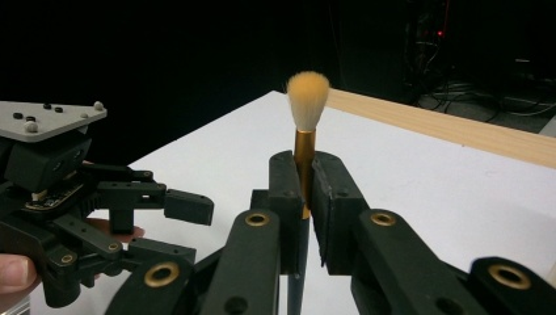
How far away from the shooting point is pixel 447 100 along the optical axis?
5.448 ft

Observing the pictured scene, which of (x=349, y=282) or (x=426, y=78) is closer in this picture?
(x=349, y=282)

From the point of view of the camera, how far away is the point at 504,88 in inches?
63.99

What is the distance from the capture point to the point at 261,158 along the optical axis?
436 millimetres

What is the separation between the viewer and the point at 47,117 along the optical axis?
0.583ft

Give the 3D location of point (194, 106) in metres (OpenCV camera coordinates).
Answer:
(-0.370, -0.230, 1.284)

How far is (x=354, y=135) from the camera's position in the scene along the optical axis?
0.44 meters

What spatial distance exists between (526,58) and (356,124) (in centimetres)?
166.4

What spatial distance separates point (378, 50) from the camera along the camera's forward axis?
148.6 centimetres

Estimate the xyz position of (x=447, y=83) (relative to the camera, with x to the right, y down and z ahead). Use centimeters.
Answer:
(110.1, -48.0, 181.9)

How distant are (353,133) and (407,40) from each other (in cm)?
139.7

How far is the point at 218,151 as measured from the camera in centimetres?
47.7

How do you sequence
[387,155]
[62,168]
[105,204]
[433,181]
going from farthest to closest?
1. [387,155]
2. [433,181]
3. [105,204]
4. [62,168]

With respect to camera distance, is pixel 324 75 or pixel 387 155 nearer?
pixel 387 155

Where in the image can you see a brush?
(307, 104)

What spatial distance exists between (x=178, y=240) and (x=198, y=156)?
6.90 inches

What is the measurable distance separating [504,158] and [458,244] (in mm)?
150

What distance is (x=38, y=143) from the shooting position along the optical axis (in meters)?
0.17
